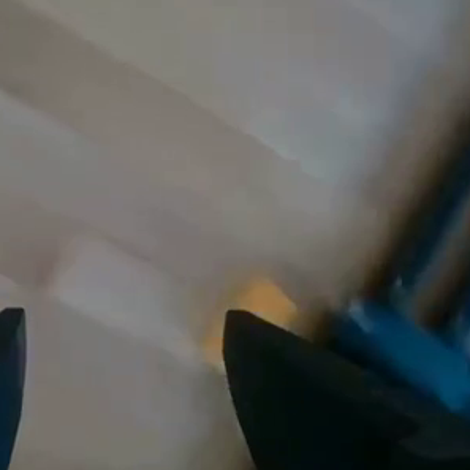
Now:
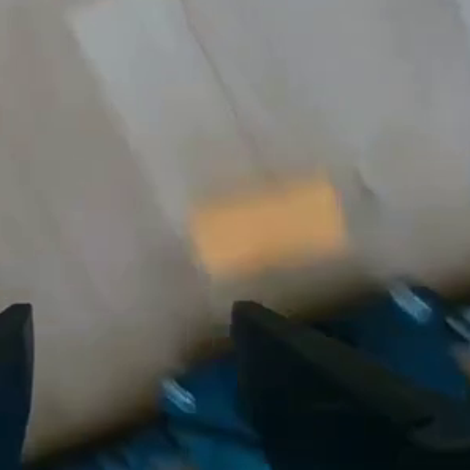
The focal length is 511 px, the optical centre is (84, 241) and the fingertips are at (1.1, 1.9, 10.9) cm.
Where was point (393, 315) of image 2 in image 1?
[364, 334]
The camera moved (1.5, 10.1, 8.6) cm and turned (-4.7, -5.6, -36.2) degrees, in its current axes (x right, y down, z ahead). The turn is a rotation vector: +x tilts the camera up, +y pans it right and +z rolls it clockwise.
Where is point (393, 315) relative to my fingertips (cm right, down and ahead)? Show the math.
In image 1: (364, 334)
Lens distortion: small
Corrected for the turn = (364, 334) rotated by (4.7, 5.6, 36.2) degrees = (319, 463)
Disparity in y = 463 - 315 = 148 px
Pixels from centre = 463 - 241 = 222 px
Depth = (focal length * move down - pixels from centre * move ahead) / disparity = (511 * 10.1 - 222 * 8.6) / 148 = (5161.1 - 1909.2) / 148 = 3251.9 / 148 = 22.0 cm
Right of the camera: about 13.5 cm
Down from the camera: about 3.2 cm
From the fingertips = (right, down, depth) - fingertips = (13.5, 3.2, 22.0) - (1.1, 1.9, 10.9) = (12.4, 1.3, 11.1) cm
If I closed now, would that point be between the fingertips? no
